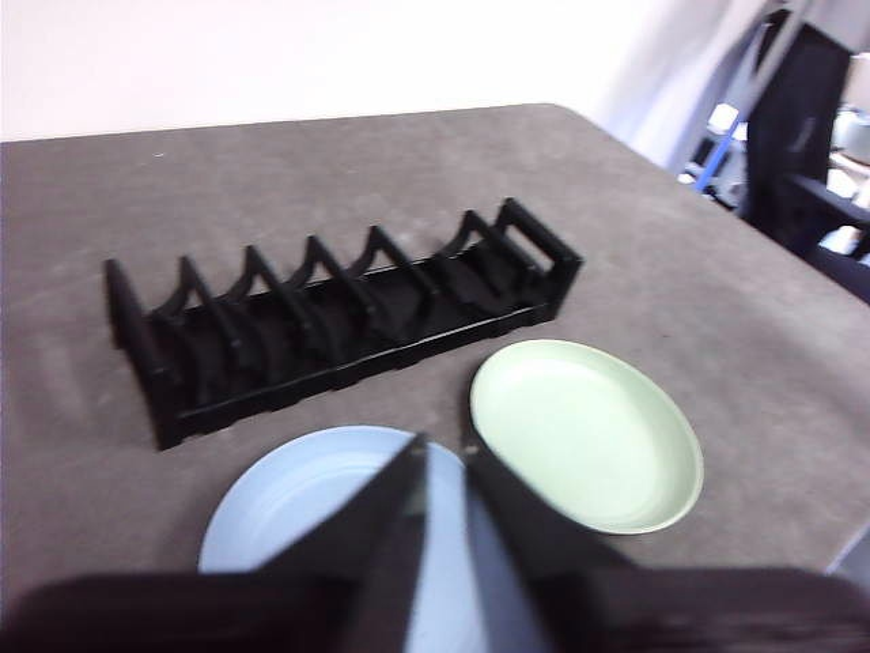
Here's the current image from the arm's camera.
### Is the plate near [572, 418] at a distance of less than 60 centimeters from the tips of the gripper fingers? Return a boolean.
True

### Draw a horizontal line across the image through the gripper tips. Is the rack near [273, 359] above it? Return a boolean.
True.

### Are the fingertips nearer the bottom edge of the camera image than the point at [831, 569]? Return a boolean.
False.

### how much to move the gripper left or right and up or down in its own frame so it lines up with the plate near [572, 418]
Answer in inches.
Go 4.4 inches to the right and 7.6 inches down.

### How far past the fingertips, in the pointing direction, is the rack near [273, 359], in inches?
It's 13.1 inches.

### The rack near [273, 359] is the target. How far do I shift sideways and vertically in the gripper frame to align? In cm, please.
The alignment correction needed for the rack near [273, 359] in the end effector's frame is 13.5 centimeters to the left and 12.2 centimeters down.

